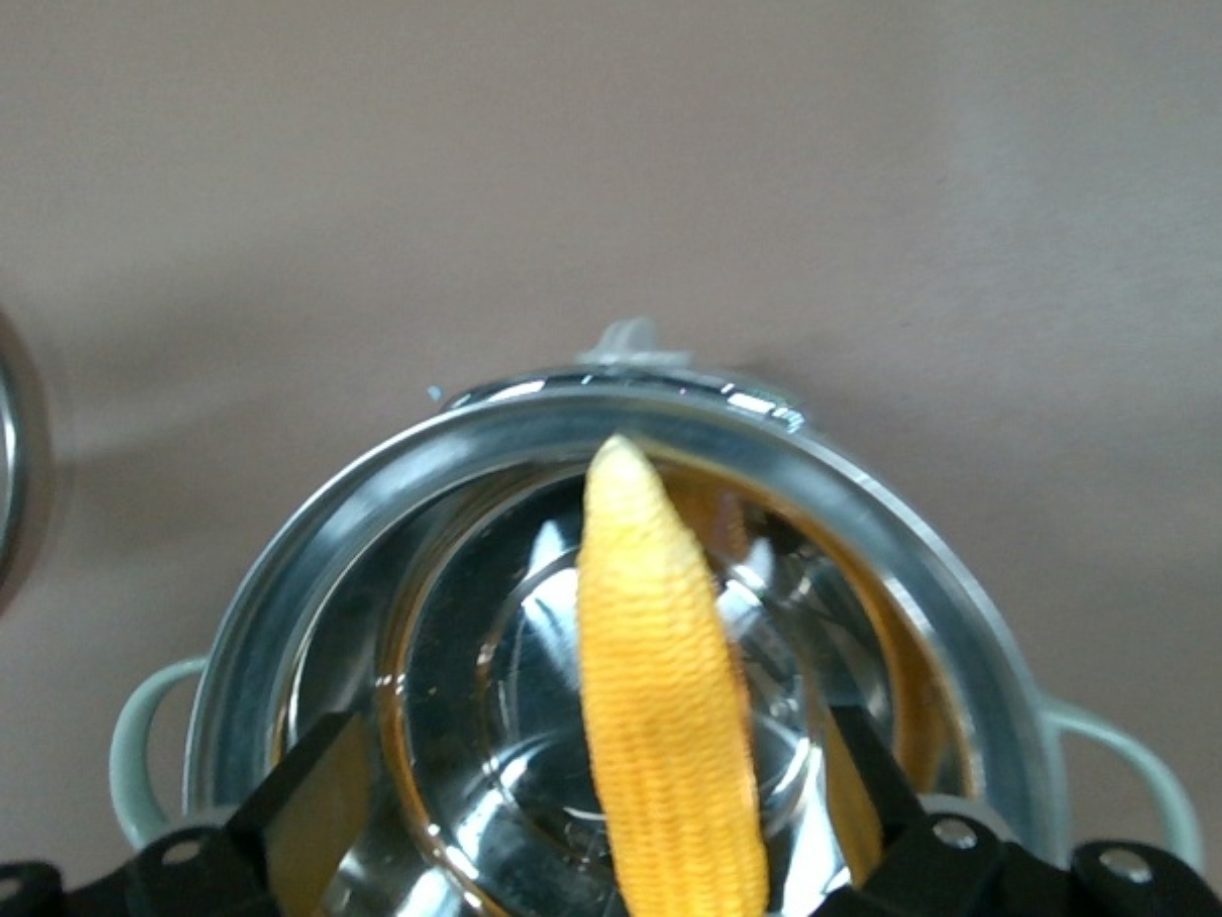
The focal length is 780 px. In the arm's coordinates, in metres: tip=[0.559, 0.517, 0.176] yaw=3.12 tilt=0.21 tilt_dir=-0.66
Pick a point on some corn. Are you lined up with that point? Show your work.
Corn: at (669, 695)
Where the gripper would land: (638, 660)
Offset right in the image ≈ 0.008 m
Offset up in the image ≈ -0.011 m
Image right, in the arm's axes = (cos(yaw), sin(yaw)) = (cos(3.12), sin(3.12)) = (-1.000, 0.022)
Image up, in the arm's axes = (-sin(yaw), cos(yaw)) = (-0.022, -1.000)
Move = offset right * image right + offset up * image up = 0.008 * (-1.000, 0.022) + (-0.011) * (-0.022, -1.000) = (-0.008, 0.011) m
New position = tip + move = (0.559, 0.517) + (-0.008, 0.011) = (0.551, 0.528) m
Distance to move = sqrt((-0.008)^2 + 0.011^2) = 0.014 m
Lined up (within 0.02 m)? 0.014 < 0.02, so yes
